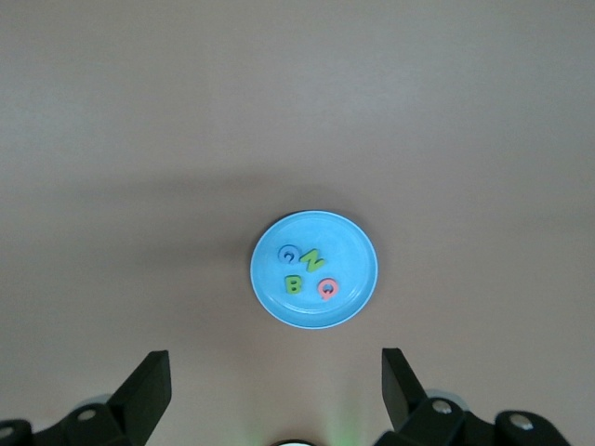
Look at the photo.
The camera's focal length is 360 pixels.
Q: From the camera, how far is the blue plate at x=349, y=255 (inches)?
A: 22.6 in.
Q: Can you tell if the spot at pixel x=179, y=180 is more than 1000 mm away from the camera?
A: No.
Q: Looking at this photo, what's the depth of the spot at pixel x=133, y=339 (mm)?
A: 615 mm.
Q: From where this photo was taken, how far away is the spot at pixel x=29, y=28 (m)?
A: 0.490 m.
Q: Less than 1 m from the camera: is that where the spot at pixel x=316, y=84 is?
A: Yes.
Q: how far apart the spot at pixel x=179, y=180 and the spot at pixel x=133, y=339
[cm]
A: 29.3 cm.
